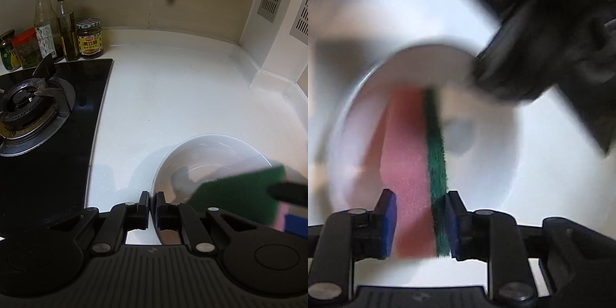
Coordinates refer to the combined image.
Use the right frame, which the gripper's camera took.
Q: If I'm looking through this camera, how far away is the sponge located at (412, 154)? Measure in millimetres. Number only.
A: 152
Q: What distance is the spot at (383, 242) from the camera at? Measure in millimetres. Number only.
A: 98
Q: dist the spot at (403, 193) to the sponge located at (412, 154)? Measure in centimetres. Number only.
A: 2.0
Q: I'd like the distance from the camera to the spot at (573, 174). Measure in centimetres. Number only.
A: 44.8
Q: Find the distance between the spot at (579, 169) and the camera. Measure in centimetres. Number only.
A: 45.4
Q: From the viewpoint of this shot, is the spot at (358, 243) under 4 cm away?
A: No
